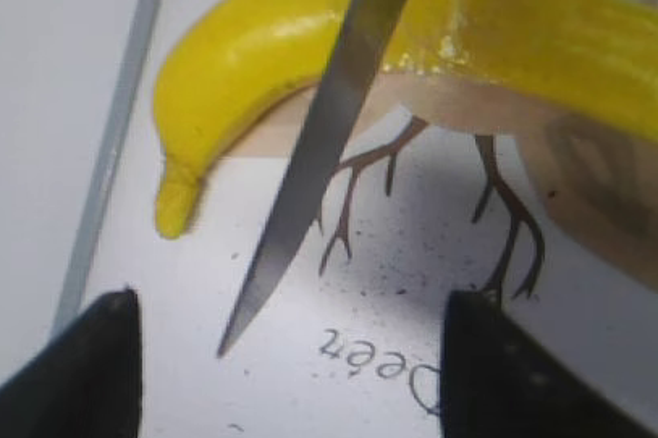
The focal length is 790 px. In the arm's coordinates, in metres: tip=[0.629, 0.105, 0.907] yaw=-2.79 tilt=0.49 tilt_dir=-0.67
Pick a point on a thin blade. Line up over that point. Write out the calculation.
Thin blade: pixel (278, 246)
Going straight down, the gripper lands at: (395, 272)
Offset right in the image ≈ -0.037 m
Offset up in the image ≈ 0.007 m
Image right, in the arm's axes = (cos(yaw), sin(yaw)) = (cos(-2.79), sin(-2.79)) = (-0.939, -0.344)
Image up, in the arm's axes = (-sin(yaw), cos(yaw)) = (0.344, -0.939)
Move = offset right * image right + offset up * image up = -0.037 * (-0.939, -0.344) + 0.007 * (0.344, -0.939) = (0.037, 0.006) m
Goal = tip + move = (0.629, 0.105) + (0.037, 0.006) = (0.666, 0.111) m
Length of the move = sqrt(0.037^2 + 0.006^2) = 0.037 m
Lined up before moving (within 0.02 m)? 0.037 >= 0.02, so no
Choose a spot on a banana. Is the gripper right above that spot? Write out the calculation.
Banana: pixel (493, 20)
Going straight down, the gripper lands at: (395, 272)
Offset right in the image ≈ 0.030 m
Offset up in the image ≈ 0.069 m
Image right, in the arm's axes = (cos(yaw), sin(yaw)) = (cos(-2.79), sin(-2.79)) = (-0.939, -0.344)
Image up, in the arm's axes = (-sin(yaw), cos(yaw)) = (0.344, -0.939)
Move = offset right * image right + offset up * image up = 0.030 * (-0.939, -0.344) + 0.069 * (0.344, -0.939) = (-0.004, -0.075) m
Goal = tip + move = (0.629, 0.105) + (-0.004, -0.075) = (0.625, 0.030) m
Length of the move = sqrt((-0.004)^2 + (-0.075)^2) = 0.075 m
Lined up (within 0.02 m)? 0.075 >= 0.02, so no
